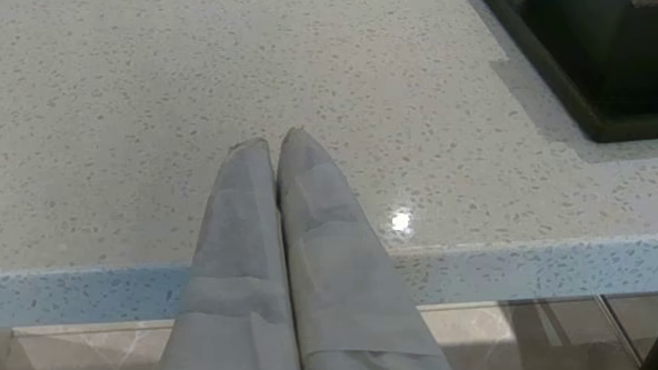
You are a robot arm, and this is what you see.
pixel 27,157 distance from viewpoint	35 centimetres.
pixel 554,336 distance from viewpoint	137 centimetres.
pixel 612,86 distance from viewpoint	41 centimetres.
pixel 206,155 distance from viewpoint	36 centimetres.
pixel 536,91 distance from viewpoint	43 centimetres.
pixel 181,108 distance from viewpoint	39 centimetres.
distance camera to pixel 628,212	36 centimetres.
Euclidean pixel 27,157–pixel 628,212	29 centimetres.
